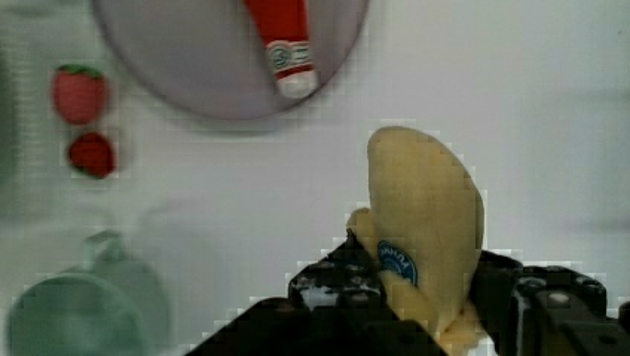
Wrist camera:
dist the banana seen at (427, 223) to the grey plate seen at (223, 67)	32.3cm
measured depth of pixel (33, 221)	43.6cm
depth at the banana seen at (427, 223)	14.5cm
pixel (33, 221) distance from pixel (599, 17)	56.5cm
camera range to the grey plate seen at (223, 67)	42.1cm
